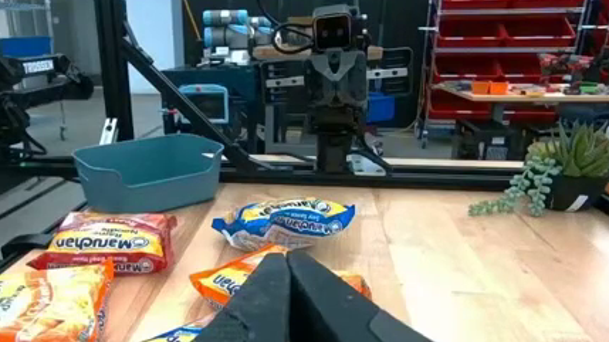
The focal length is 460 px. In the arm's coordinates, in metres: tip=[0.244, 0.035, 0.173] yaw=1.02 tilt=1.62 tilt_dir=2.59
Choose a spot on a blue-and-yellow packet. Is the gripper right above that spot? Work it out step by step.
Blue-and-yellow packet: pixel (287, 223)
Spot straight below the gripper: below the picture
Offset right in the picture ≈ 0.038 m
Offset up in the picture ≈ 0.352 m
Picture right, in the arm's axes = (cos(yaw), sin(yaw)) = (cos(1.02), sin(1.02)) = (0.523, 0.852)
Picture up, in the arm's axes = (-sin(yaw), cos(yaw)) = (-0.852, 0.523)
Move = offset right × picture right + offset up × picture up = 0.038 × (0.523, 0.852) + 0.352 × (-0.852, 0.523) = (-0.280, 0.216) m
New position = tip + move = (0.244, 0.035) + (-0.280, 0.216) = (-0.036, 0.251) m
Length of the move = √((-0.280)² + 0.216²) = 0.354 m
Lined up (within 0.02 m)? 0.354 ≥ 0.02, so no
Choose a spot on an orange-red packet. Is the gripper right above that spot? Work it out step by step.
Orange-red packet: pixel (127, 239)
Spot straight below the gripper: below the picture
Offset right in the picture ≈ -0.131 m
Offset up in the picture ≈ 0.348 m
Picture right, in the arm's axes = (cos(yaw), sin(yaw)) = (cos(1.02), sin(1.02)) = (0.523, 0.852)
Picture up, in the arm's axes = (-sin(yaw), cos(yaw)) = (-0.852, 0.523)
Move = offset right × picture right + offset up × picture up = -0.131 × (0.523, 0.852) + 0.348 × (-0.852, 0.523) = (-0.365, 0.070) m
New position = tip + move = (0.244, 0.035) + (-0.365, 0.070) = (-0.121, 0.105) m
Length of the move = √((-0.365)² + 0.070²) = 0.372 m
Lined up (within 0.02 m)? 0.372 ≥ 0.02, so no
